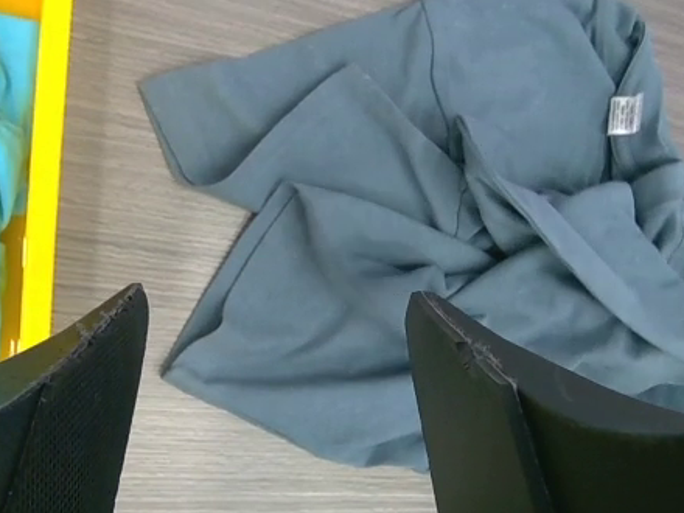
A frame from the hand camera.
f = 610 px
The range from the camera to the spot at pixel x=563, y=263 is 36.5 centimeters.
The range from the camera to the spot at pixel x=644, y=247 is 39.7 centimeters.
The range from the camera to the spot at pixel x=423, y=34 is 39.2 centimeters.
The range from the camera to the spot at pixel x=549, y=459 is 7.5 centimeters.
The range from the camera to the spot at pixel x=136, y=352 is 13.4 centimeters.
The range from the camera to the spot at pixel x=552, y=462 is 7.4 centimeters.
